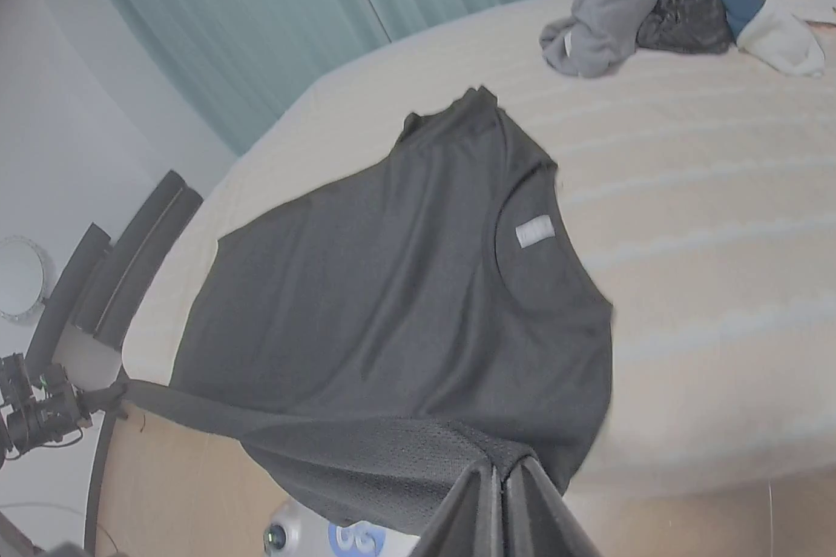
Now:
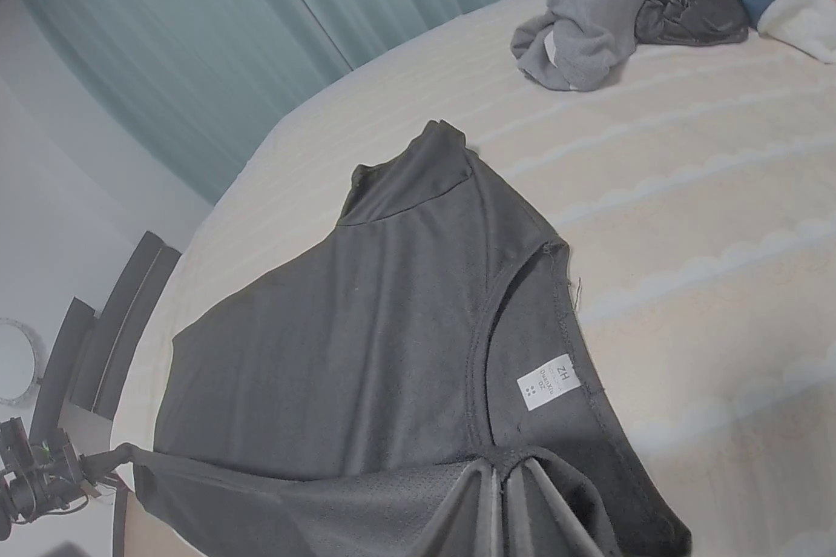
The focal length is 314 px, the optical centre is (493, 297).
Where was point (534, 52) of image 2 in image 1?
[556, 46]
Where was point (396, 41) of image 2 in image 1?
[436, 19]
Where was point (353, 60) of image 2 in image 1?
[393, 32]
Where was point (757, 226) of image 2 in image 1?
[682, 163]
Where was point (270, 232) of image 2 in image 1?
[323, 159]
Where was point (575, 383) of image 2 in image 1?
[551, 230]
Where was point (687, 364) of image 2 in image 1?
[621, 225]
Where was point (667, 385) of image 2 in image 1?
[607, 234]
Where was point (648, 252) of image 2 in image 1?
[607, 171]
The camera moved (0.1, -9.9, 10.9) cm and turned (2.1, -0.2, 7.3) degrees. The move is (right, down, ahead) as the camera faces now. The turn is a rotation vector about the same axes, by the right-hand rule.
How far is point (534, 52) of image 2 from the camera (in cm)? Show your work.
Match in image 1: (556, 46)
Lens distortion: too large to triangulate
Depth ≈ 33.1 cm
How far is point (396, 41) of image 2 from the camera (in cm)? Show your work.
Match in image 1: (436, 19)
Lens distortion: too large to triangulate
Depth ≈ 113.8 cm
